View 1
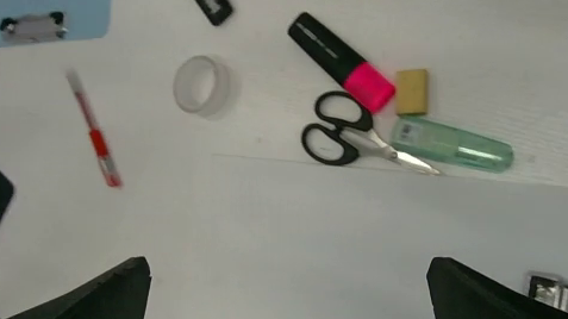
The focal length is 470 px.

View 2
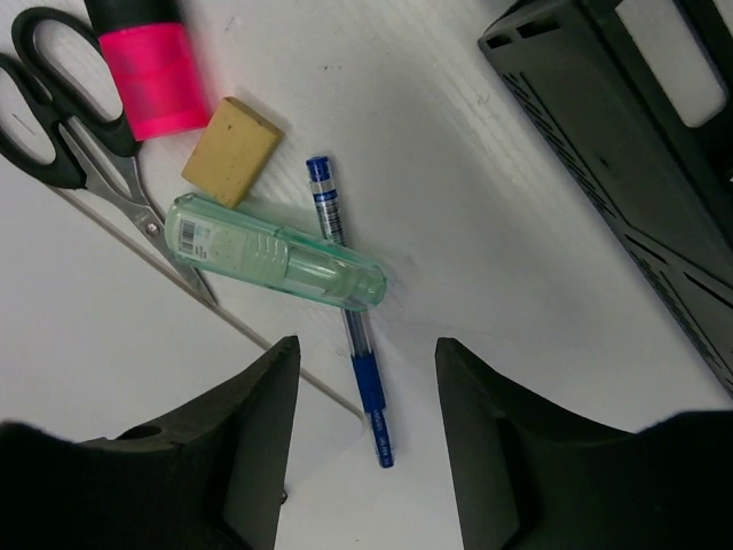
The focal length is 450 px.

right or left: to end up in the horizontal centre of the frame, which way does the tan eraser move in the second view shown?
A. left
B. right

B.

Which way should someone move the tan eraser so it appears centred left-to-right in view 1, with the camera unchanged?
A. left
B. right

A.

